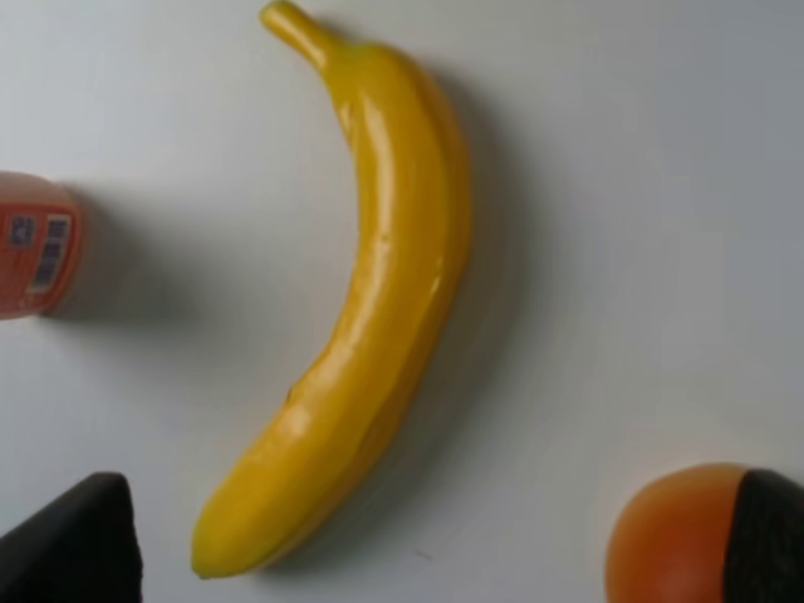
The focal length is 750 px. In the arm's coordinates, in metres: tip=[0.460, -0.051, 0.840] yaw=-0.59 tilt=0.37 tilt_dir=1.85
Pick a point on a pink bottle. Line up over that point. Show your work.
Pink bottle: pixel (40, 216)
Going straight down, the gripper lands at: (524, 344)
Error right in the image ≈ -0.156 m
Error up in the image ≈ 0.040 m
Image right, in the arm's axes = (cos(yaw), sin(yaw)) = (cos(-0.59), sin(-0.59)) = (0.831, -0.556)
Image up, in the arm's axes = (-sin(yaw), cos(yaw)) = (0.556, 0.831)
Move = error right × image right + error up × image up = -0.156 × (0.831, -0.556) + 0.040 × (0.556, 0.831) = (-0.107, 0.120) m
Target = tip + move = (0.460, -0.051) + (-0.107, 0.120) = (0.353, 0.069) m
Distance to move = √((-0.107)² + 0.120²) = 0.161 m
Lined up before the move (within 0.02 m)? 0.161 ≥ 0.02, so no
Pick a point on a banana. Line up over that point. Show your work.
Banana: pixel (336, 423)
Going straight down, the gripper lands at: (524, 344)
Error right in the image ≈ -0.049 m
Error up in the image ≈ -0.018 m
Image right, in the arm's axes = (cos(yaw), sin(yaw)) = (cos(-0.59), sin(-0.59)) = (0.831, -0.556)
Image up, in the arm's axes = (-sin(yaw), cos(yaw)) = (0.556, 0.831)
Move = error right × image right + error up × image up = -0.049 × (0.831, -0.556) + (-0.018) × (0.556, 0.831) = (-0.051, 0.012) m
Target = tip + move = (0.460, -0.051) + (-0.051, 0.012) = (0.409, -0.039) m
Distance to move = √((-0.051)² + 0.012²) = 0.052 m
Lined up before the move (within 0.02 m)? 0.052 ≥ 0.02, so no
